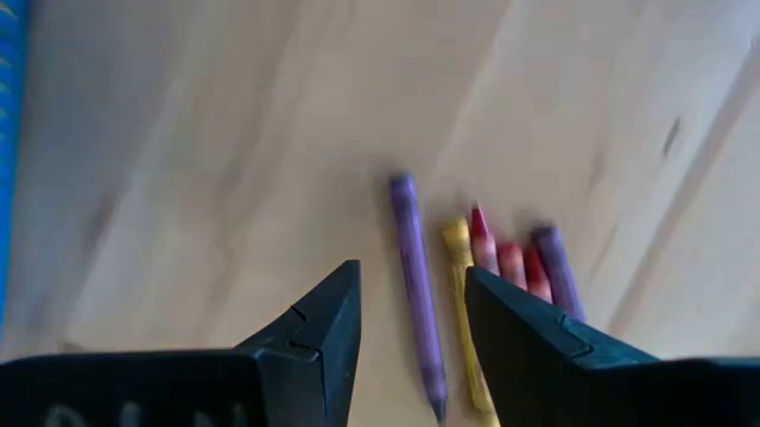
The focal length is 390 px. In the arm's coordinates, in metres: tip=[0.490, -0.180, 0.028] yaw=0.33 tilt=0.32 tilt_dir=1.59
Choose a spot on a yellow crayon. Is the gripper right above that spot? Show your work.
Yellow crayon: pixel (455, 231)
Where the gripper would land: (409, 263)
Gap right in the image ≈ 0.016 m
Gap up in the image ≈ 0.012 m
Image right, in the arm's axes = (cos(yaw), sin(yaw)) = (cos(0.33), sin(0.33)) = (0.946, 0.324)
Image up, in the arm's axes = (-sin(yaw), cos(yaw)) = (-0.324, 0.946)
Move = gap right × image right + gap up × image up = 0.016 × (0.946, 0.324) + 0.012 × (-0.324, 0.946) = (0.011, 0.017) m
New position = tip + move = (0.490, -0.180) + (0.011, 0.017) = (0.501, -0.163) m
Distance to move = √(0.011² + 0.017²) = 0.02025 m
Lined up (within 0.02 m)? 0.02025 ≥ 0.02, so no
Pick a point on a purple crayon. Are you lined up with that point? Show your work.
Purple crayon: pixel (401, 183)
Where the gripper would land: (409, 263)
Gap right in the image ≈ -0.002 m
Gap up in the image ≈ 0.028 m
Image right, in the arm's axes = (cos(yaw), sin(yaw)) = (cos(0.33), sin(0.33)) = (0.946, 0.324)
Image up, in the arm's axes = (-sin(yaw), cos(yaw)) = (-0.324, 0.946)
Move = gap right × image right + gap up × image up = -0.002 × (0.946, 0.324) + 0.028 × (-0.324, 0.946) = (-0.011, 0.026) m
New position = tip + move = (0.490, -0.180) + (-0.011, 0.026) = (0.479, -0.154) m
Distance to move = √((-0.011)² + 0.026²) = 0.028 m
Lined up (within 0.02 m)? 0.028 ≥ 0.02, so no
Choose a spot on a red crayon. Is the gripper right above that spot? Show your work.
Red crayon: pixel (531, 259)
Where the gripper would land: (409, 263)
Gap right in the image ≈ 0.044 m
Gap up in the image ≈ 0.001 m
Image right, in the arm's axes = (cos(yaw), sin(yaw)) = (cos(0.33), sin(0.33)) = (0.946, 0.324)
Image up, in the arm's axes = (-sin(yaw), cos(yaw)) = (-0.324, 0.946)
Move = gap right × image right + gap up × image up = 0.044 × (0.946, 0.324) + 0.001 × (-0.324, 0.946) = (0.041, 0.015) m
New position = tip + move = (0.490, -0.180) + (0.041, 0.015) = (0.531, -0.165) m
Distance to move = √(0.041² + 0.015²) = 0.044 m
Lined up (within 0.02 m)? 0.044 ≥ 0.02, so no
